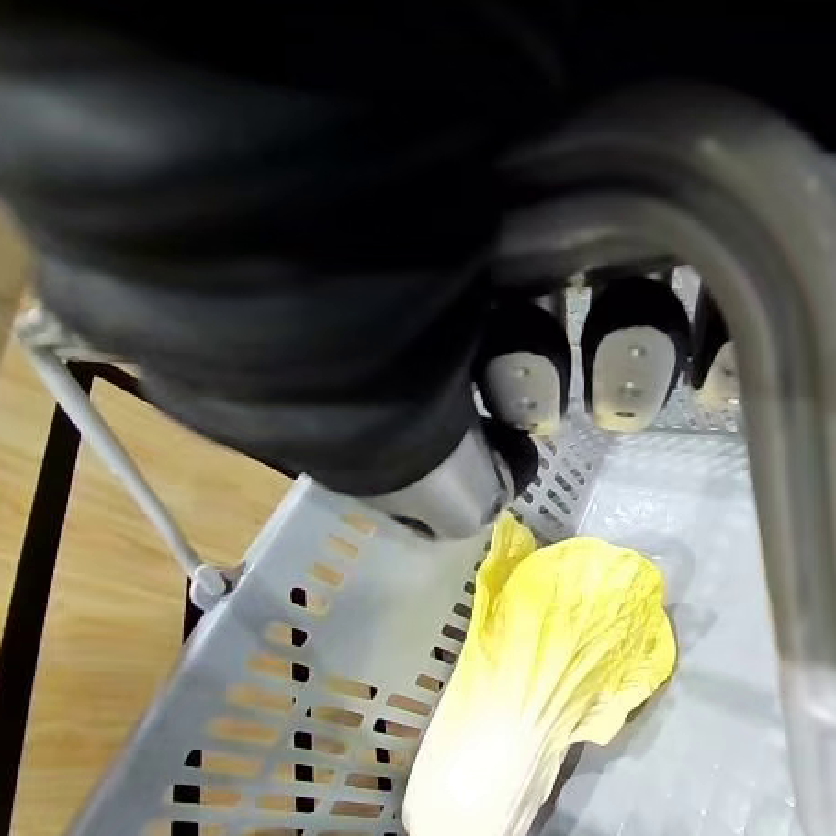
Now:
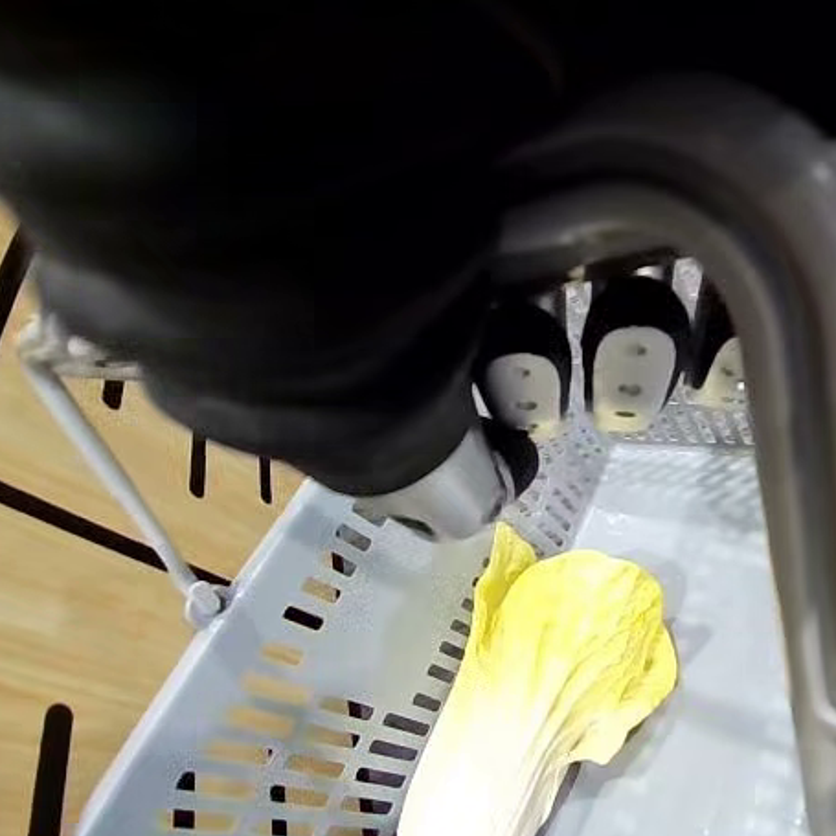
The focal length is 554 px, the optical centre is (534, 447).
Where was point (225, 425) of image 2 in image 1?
on the gripper
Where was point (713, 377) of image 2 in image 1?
on the gripper
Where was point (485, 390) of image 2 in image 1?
on the gripper
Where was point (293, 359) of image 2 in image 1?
on the gripper
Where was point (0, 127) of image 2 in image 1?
on the gripper
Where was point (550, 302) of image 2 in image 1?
on the gripper
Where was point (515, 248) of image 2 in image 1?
on the gripper
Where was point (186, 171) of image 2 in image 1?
on the gripper
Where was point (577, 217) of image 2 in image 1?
on the gripper
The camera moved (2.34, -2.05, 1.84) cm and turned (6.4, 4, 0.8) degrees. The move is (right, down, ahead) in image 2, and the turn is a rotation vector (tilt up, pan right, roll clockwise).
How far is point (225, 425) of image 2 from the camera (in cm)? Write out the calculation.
Match in image 1: it moves with the camera, so can't triangulate
Depth by eye ≈ 7.0 cm
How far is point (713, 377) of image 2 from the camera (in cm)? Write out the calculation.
Match in image 1: it moves with the camera, so can't triangulate
Depth by eye ≈ 10.6 cm
